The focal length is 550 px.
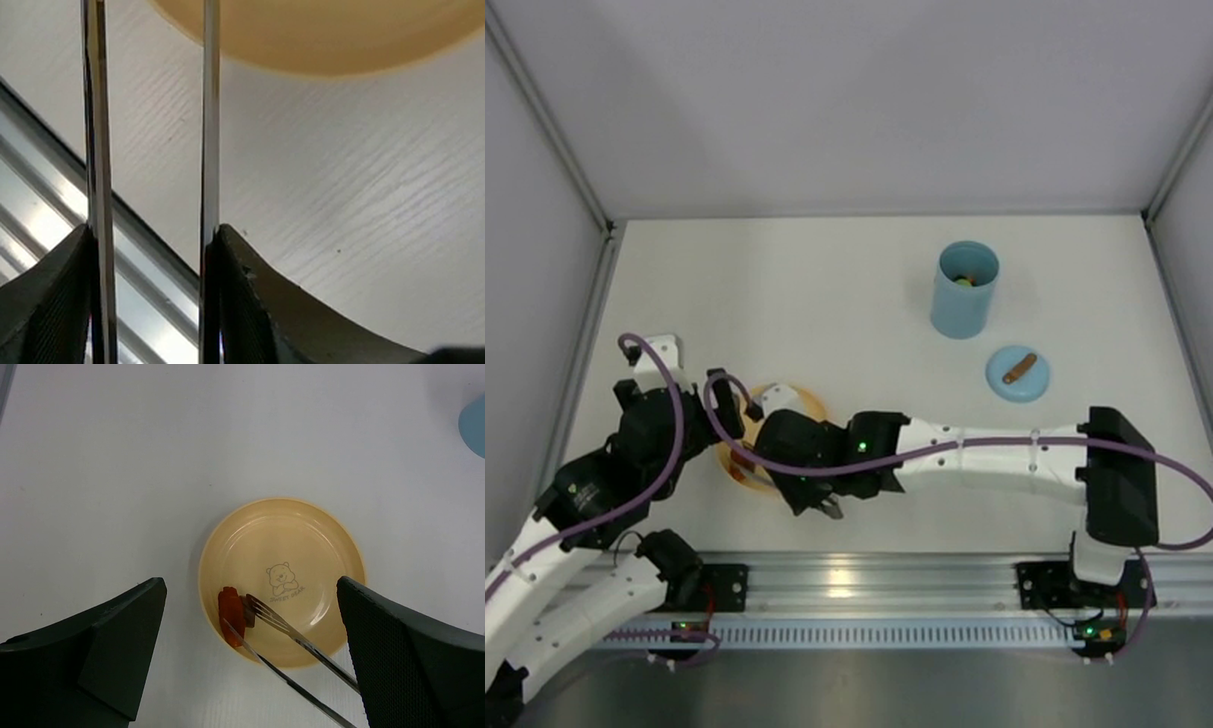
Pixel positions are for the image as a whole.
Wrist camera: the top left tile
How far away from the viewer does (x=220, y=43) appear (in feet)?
0.763

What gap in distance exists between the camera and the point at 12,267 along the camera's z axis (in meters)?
0.285

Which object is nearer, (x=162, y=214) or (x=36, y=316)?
(x=36, y=316)

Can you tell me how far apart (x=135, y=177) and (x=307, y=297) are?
18.6 cm

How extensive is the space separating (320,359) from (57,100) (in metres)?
0.228

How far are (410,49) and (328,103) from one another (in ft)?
0.140

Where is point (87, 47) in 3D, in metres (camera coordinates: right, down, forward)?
(-0.075, -0.065, 0.253)

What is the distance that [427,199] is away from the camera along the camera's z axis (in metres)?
0.268

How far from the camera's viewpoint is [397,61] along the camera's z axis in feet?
0.751

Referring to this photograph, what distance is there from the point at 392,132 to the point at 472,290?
3.47 inches

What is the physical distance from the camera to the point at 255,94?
25.7 centimetres

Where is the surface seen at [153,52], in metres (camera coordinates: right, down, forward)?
(-0.042, -0.061, 0.253)

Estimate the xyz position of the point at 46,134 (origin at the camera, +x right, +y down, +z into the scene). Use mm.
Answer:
(-101, -25, 271)

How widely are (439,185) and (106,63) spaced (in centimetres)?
16.7

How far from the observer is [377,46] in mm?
236

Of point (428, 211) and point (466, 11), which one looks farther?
point (428, 211)

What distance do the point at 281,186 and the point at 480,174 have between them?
8.9 centimetres

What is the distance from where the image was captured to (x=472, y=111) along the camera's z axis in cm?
25.5

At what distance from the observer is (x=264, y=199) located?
0.891 feet

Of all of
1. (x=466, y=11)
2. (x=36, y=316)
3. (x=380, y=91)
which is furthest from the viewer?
(x=380, y=91)

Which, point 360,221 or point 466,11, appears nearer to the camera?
point 466,11

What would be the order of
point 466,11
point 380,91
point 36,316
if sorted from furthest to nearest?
1. point 380,91
2. point 466,11
3. point 36,316

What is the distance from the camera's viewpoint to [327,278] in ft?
0.926
